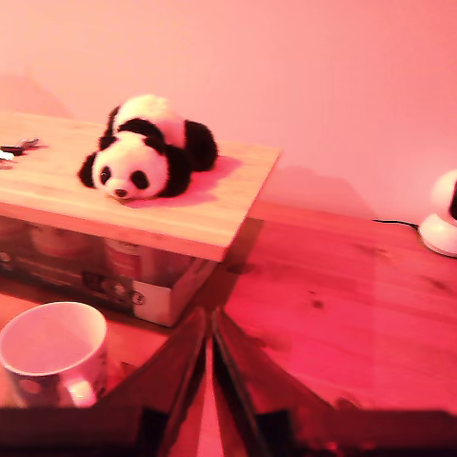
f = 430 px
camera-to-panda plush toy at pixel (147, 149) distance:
44 centimetres
